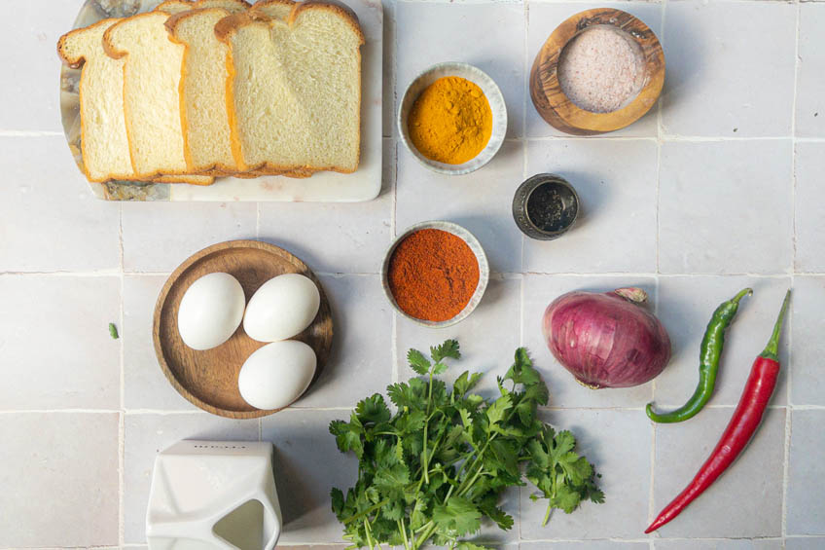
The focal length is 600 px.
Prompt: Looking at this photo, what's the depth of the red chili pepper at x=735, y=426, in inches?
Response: The red chili pepper at x=735, y=426 sits about 17.8 in away.

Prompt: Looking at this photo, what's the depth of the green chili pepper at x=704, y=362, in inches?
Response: The green chili pepper at x=704, y=362 sits about 17.8 in away.

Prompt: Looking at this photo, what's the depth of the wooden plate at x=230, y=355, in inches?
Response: The wooden plate at x=230, y=355 sits about 17.2 in away.

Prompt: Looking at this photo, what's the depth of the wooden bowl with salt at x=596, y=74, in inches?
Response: The wooden bowl with salt at x=596, y=74 sits about 16.2 in away.

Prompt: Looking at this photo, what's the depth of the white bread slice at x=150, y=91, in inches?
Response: The white bread slice at x=150, y=91 sits about 15.9 in away.

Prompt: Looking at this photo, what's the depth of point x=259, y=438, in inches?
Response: Point x=259, y=438 sits about 17.8 in away.

